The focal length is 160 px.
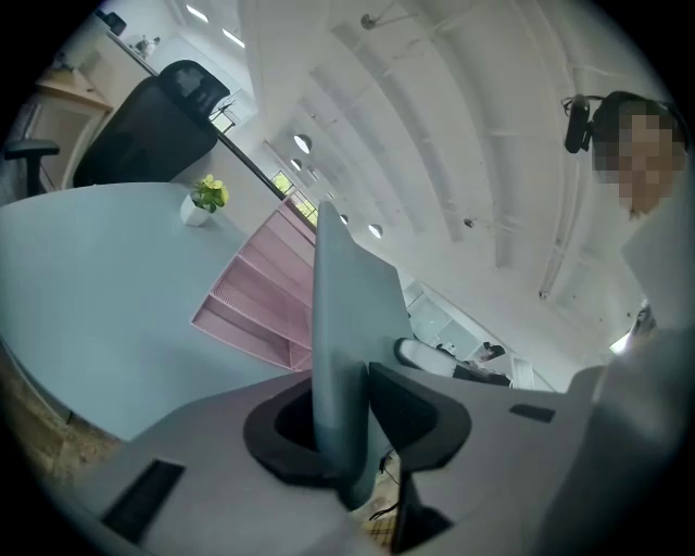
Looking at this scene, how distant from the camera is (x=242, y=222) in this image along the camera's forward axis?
0.650 metres

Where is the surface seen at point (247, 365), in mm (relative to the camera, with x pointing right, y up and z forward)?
(-180, -148, 241)

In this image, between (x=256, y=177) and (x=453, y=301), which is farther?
(x=453, y=301)

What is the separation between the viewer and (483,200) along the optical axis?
2.266 m

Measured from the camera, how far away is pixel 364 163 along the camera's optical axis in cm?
374.4

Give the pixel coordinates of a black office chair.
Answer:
(152,126)

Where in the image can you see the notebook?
(345,326)

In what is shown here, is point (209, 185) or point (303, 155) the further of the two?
point (303, 155)

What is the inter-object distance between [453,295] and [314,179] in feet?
18.545

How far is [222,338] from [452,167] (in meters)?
3.619

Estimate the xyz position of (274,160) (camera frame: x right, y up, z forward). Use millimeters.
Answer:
(-2500, 3985, 4417)

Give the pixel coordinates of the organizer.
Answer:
(261,300)

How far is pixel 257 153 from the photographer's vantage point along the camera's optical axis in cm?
402.5

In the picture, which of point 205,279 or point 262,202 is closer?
point 205,279

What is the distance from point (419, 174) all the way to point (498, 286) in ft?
9.615

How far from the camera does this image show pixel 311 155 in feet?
15.065

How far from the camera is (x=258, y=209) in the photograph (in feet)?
2.138

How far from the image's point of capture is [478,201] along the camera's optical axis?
93.89 inches

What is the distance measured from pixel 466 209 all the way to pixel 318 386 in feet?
12.639

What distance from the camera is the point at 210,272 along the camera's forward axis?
32.2 cm
